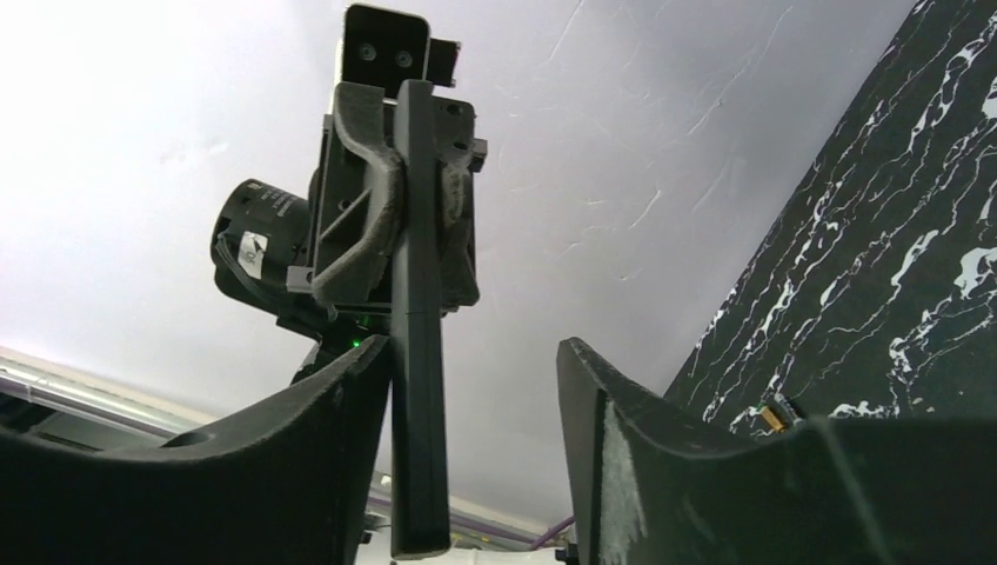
Input: Left or right of the gripper: the dark slab at 417,447?
Output: My answer: left.
